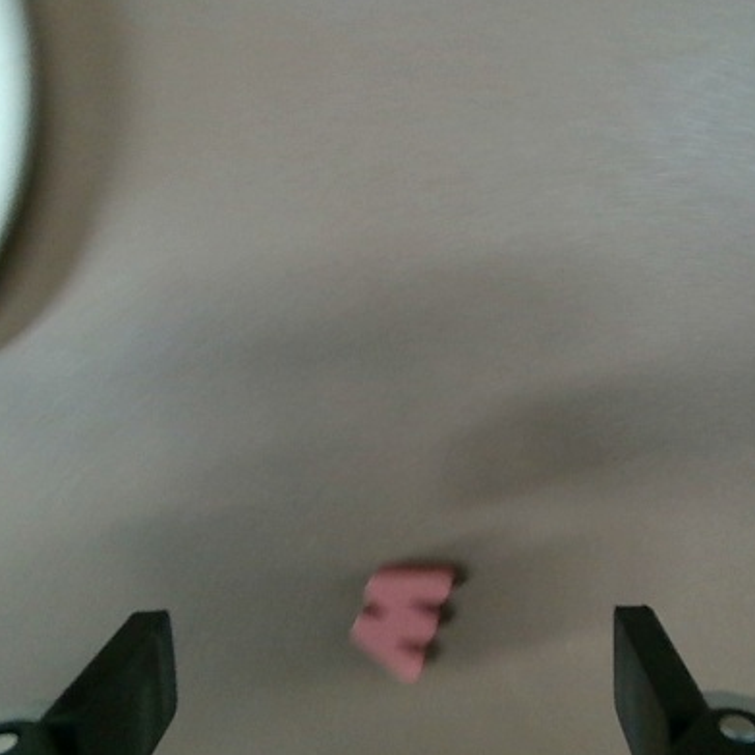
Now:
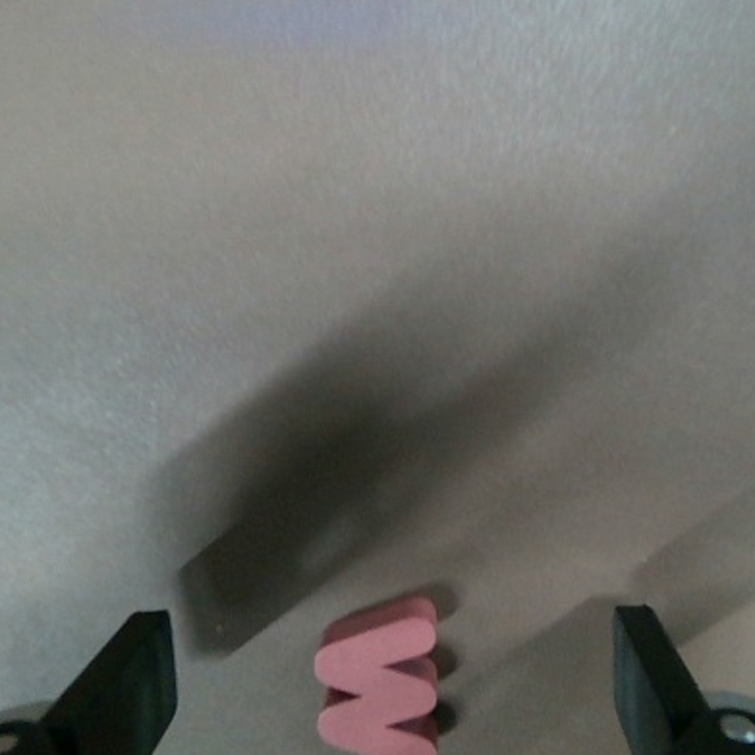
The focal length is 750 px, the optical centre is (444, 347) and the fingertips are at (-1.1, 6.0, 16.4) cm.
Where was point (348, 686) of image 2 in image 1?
[380, 611]
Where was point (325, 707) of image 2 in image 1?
[359, 620]
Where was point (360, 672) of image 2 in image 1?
[391, 605]
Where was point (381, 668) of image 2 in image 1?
[407, 605]
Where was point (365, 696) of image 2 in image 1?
[389, 619]
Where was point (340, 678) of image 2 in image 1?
[376, 605]
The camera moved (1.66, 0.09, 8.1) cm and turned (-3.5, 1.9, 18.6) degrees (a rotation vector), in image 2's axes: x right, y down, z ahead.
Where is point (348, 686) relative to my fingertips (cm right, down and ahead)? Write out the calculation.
Match in image 1: (380, 611)
Lens distortion: small
Without the rotation = (380, 611) rotated by (3.5, -1.9, -18.6) degrees = (436, 572)
Shift in y = 572 - 686 = -114 px
Pixels from centre = 572 - 347 = 225 px
Depth = (focal length × move down - pixels from centre × move ahead) / shift = (750 × 0.09 - 225 × 8.1) / (-114) = (67.5 - 1822.5) / (-114) = -1755 / (-114) = 15.4 cm
Right of the camera = (x - centre x) × depth / focal length = (348 - 444) × 15.4 / 750 = -2.0 cm
Down from the camera = (y - centre y) × depth / focal length = (686 - 347) × 15.4 / 750 = 7.0 cm
From the fingertips = (right, down, depth) - fingertips = (-2.0, 7.0, 15.4) - (-1.1, 6.0, 16.4) = (-0.9, 1.0, -1.0) cm
Between the fingers? yes
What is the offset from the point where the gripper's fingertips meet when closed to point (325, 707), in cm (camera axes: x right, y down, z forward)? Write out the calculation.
Match in image 1: (359, 620)
Lens distortion: small
Without the rotation = (359, 620) rotated by (3.5, -1.9, -18.6) degrees = (419, 587)
Shift in y = 587 - 707 = -120 px
Pixels from centre = 587 - 347 = 240 px
Depth = (focal length × move down - pixels from centre × move ahead) / shift = (750 × 0.09 - 240 × 8.1) / (-120) = (67.5 - 1944) / (-120) = -1876.5 / (-120) = 15.6 cm
Right of the camera = (x - centre x) × depth / focal length = (325 - 444) × 15.6 / 750 = -2.5 cm
Down from the camera = (y - centre y) × depth / focal length = (707 - 347) × 15.6 / 750 = 7.5 cm
From the fingertips = (right, down, depth) - fingertips = (-2.5, 7.5, 15.6) - (-1.1, 6.0, 16.4) = (-1.4, 1.5, -0.8) cm
Between the fingers? maybe
